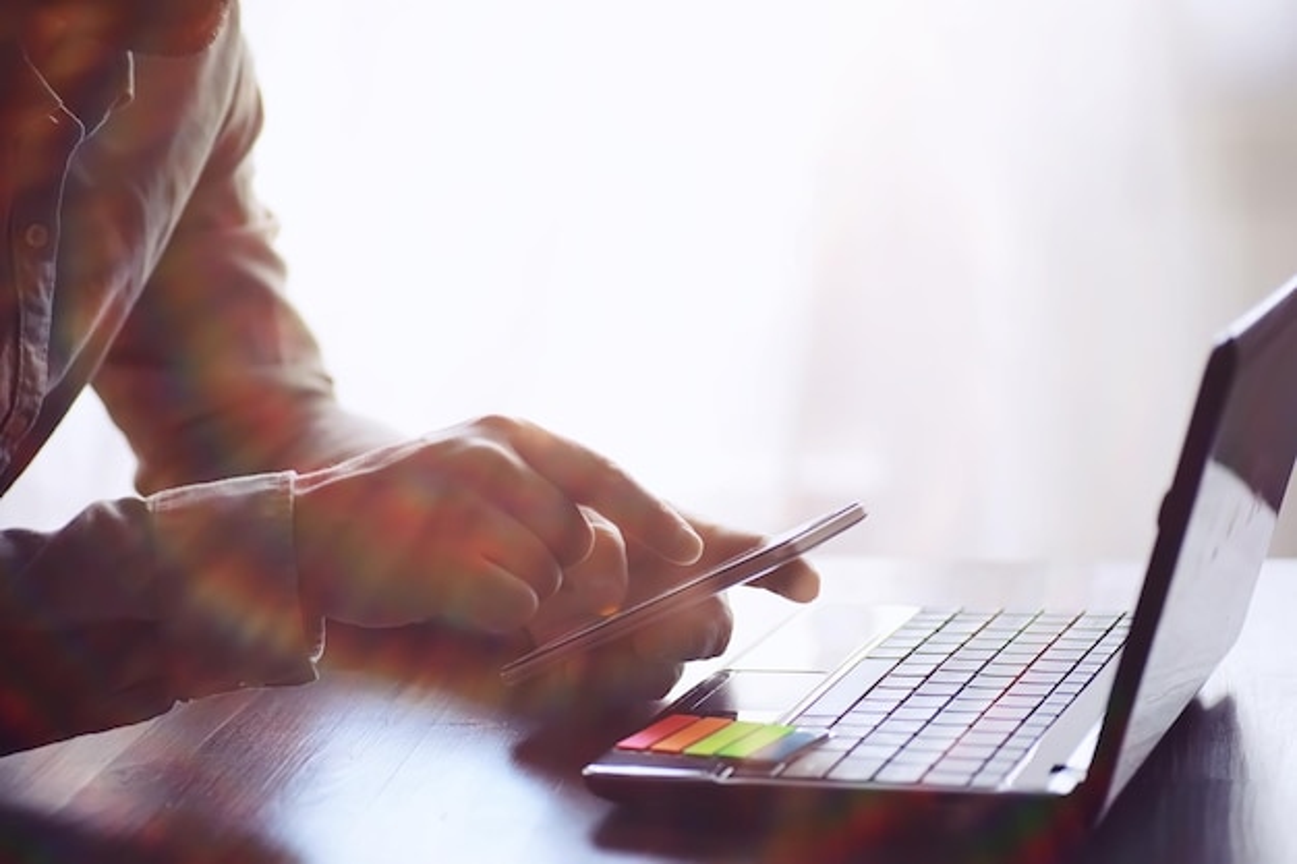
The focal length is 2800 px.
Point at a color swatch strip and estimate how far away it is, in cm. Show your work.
Location: (719, 738)
Edges: (620, 740), (821, 738)
Apparent size = sqrt((821 - 620)^2 + (740 - 738)^2) = 201 px
Actual size: about 7.2 cm
Depth = focal length * actual size / apparent size = 2800 * 7.2 / 201 = 100.3 cm
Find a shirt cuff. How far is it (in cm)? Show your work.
Location: (231, 587)
Edges: (216, 481), (245, 686)
Apparent size = sqrt((245 - 216)^2 + (686 - 481)^2) = 207 px
Actual size: about 8.5 cm
Depth = focal length * actual size / apparent size = 2800 * 8.5 / 207 = 115.0 cm
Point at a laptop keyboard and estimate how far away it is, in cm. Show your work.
Location: (954, 697)
Edges: (780, 771), (1128, 626)
Apparent size = sqrt((1128 - 780)^2 + (771 - 626)^2) = 377 px
Actual size: about 14.2 cm
Depth = focal length * actual size / apparent size = 2800 * 14.2 / 377 = 105.5 cm
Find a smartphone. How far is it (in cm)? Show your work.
Location: (686, 591)
Edges: (504, 678), (860, 512)
Apparent size = sqrt((860 - 504)^2 + (678 - 512)^2) = 393 px
Actual size: about 15.6 cm
Depth = focal length * actual size / apparent size = 2800 * 15.6 / 393 = 111.1 cm
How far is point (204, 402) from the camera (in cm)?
153.2
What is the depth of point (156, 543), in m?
1.17
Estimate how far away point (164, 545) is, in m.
1.16
